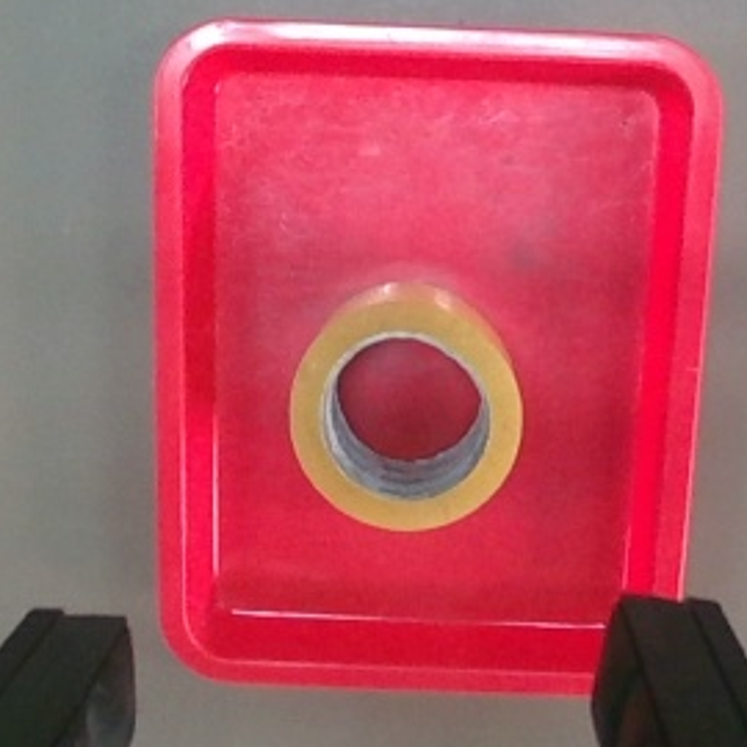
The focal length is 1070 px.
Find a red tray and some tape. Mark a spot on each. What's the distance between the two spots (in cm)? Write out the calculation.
Red tray: pixel (480, 197), depth ≈ 53.3 cm
Tape: pixel (383, 491), depth ≈ 51.5 cm
Offset in the image plane ≈ 15.0 cm
Depth offset = 53.3 − 51.5 = 1.8 cm
Total distance = √(offset in the image plane² + depth offset²) = √(15.0² + 1.8²) = 15.1 cm
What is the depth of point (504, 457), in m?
0.508
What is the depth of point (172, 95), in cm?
49.6
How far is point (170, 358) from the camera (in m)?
0.524
